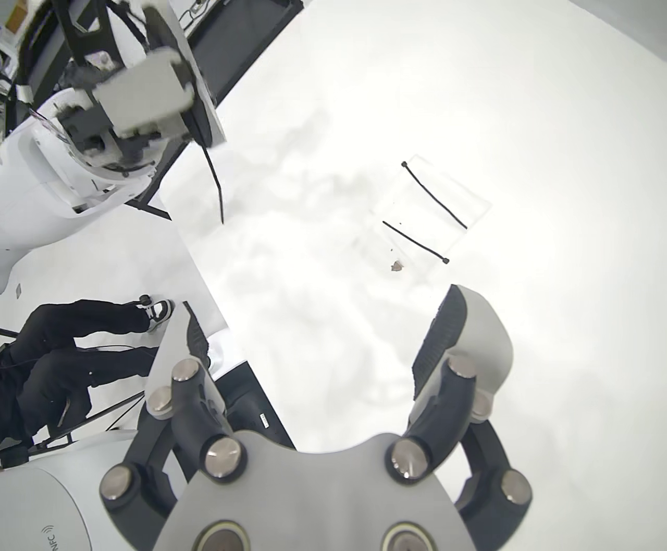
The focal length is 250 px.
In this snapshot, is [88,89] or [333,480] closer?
[333,480]

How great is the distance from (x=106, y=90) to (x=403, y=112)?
0.990ft

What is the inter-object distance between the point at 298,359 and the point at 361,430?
0.11m

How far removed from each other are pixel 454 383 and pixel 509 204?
10.04 inches

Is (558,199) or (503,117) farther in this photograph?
(503,117)

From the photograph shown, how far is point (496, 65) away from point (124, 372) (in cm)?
126.7

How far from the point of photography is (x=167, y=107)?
0.11m

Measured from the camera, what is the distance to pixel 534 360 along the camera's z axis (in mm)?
229

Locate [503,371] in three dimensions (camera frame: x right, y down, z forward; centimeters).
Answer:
(5.6, 3.4, 7.8)

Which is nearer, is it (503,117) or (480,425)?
(480,425)

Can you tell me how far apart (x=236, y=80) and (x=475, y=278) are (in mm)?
771

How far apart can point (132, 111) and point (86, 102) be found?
4.3 cm

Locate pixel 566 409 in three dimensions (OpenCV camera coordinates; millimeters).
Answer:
(221, 134, 213)

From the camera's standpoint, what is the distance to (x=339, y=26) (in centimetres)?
35.9

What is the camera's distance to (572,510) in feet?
0.64

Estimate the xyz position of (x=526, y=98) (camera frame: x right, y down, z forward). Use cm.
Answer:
(21.7, -18.1, 25.7)

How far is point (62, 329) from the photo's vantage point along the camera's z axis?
2.656 ft

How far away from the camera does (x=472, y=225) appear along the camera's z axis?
0.867ft

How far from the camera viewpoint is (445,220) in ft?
0.90

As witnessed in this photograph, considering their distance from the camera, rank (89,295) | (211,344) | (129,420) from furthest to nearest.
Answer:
(89,295)
(129,420)
(211,344)

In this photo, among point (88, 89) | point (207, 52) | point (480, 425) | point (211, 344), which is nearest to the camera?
point (480, 425)

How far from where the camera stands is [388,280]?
29.2 cm

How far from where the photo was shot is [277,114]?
38.2 centimetres
